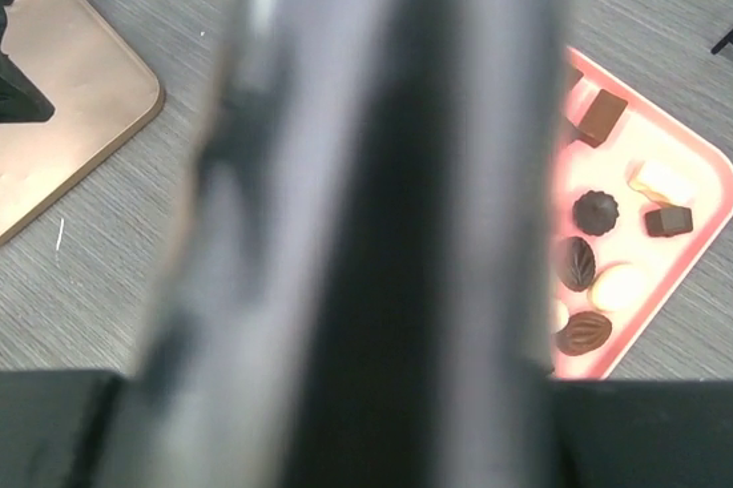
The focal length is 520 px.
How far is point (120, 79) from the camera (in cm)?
40.2
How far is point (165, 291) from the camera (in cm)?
36.2
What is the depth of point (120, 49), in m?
0.408
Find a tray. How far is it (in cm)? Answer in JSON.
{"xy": [647, 133], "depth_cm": 36.2}
